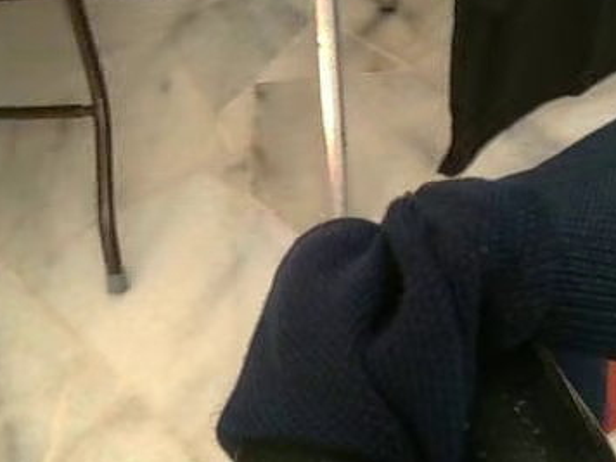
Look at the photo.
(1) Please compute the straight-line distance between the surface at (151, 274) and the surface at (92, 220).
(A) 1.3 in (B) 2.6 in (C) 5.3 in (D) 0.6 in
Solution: C
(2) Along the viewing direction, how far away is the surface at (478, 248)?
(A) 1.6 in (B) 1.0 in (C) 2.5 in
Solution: C
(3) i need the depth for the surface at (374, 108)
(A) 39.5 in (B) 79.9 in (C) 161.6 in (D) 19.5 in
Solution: A
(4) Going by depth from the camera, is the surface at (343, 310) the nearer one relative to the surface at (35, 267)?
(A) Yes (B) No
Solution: A
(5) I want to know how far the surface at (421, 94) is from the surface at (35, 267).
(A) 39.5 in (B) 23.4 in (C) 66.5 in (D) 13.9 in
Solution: B
